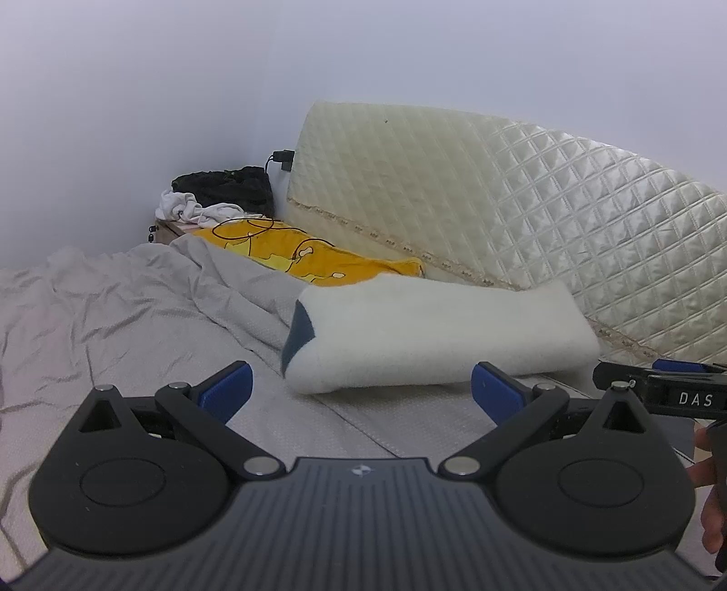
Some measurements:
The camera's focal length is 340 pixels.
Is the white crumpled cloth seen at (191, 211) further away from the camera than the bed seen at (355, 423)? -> Yes
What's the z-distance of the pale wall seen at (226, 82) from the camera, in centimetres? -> I'd estimate 119.4 cm.
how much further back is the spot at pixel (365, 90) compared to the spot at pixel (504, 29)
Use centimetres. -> Around 32.6 cm deeper.
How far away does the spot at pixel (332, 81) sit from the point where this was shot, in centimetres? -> That's 110.7 cm.
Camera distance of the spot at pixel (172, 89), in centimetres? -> The camera is 103.8 cm from the spot at pixel (172, 89).
